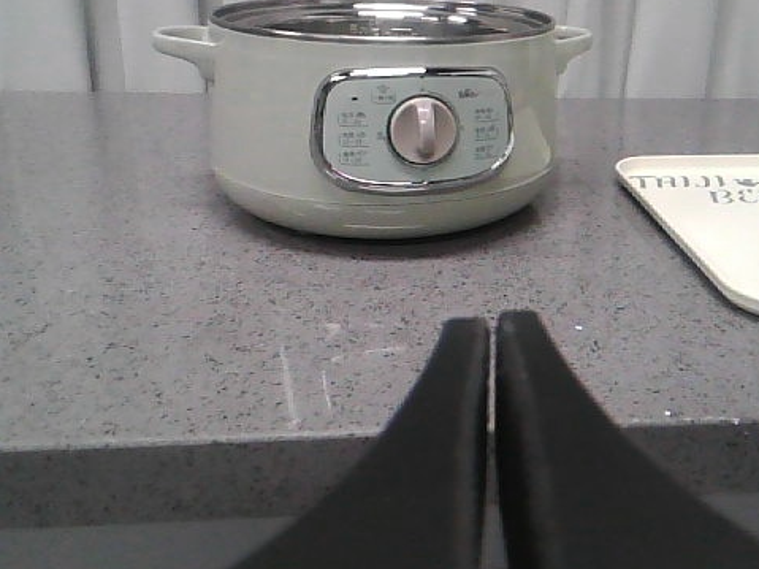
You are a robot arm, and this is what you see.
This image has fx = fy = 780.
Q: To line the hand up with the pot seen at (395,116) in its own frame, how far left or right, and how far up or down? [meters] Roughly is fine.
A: Left 0.05 meters and down 0.06 meters.
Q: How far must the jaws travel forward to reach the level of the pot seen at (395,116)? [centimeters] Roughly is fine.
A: 32 centimeters.
